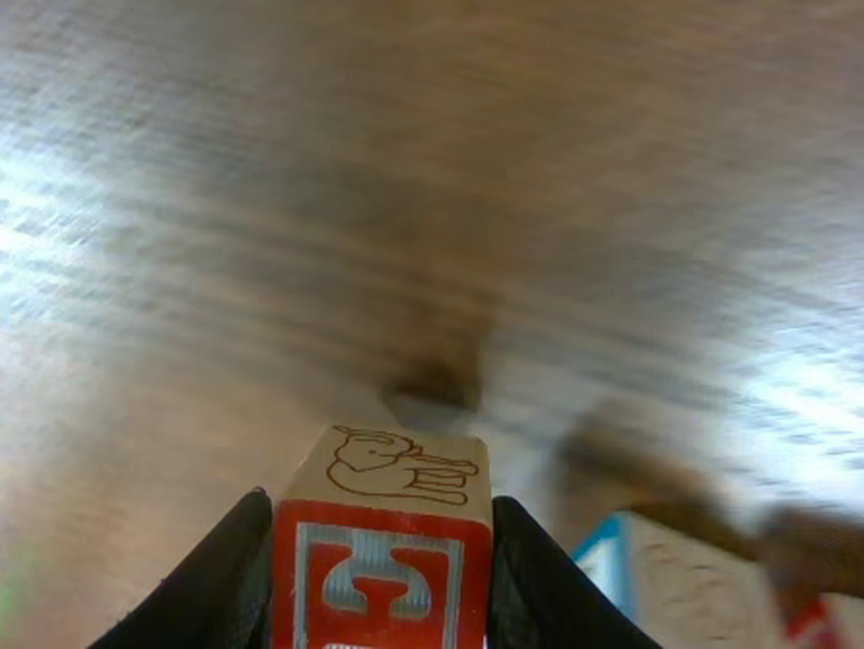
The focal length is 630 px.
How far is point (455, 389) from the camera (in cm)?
11.2
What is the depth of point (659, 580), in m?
0.109
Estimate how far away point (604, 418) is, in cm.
10.8
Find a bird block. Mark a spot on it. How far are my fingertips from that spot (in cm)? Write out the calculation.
Where the fingertips would meet: at (375, 528), depth ≈ 9.5 cm
Bird block: at (385, 506), depth ≈ 7.8 cm
Ahead = object depth − fingertip depth = 7.8 − 9.5 = -1.7 cm
Right of the fingertips ≈ 0.1 cm
Down from the fingertips ≈ -0.9 cm
Straight-line distance = √(ahead² + right² + down²) = √((-1.7)² + 0.1² + (-0.9)²) = 1.9 cm
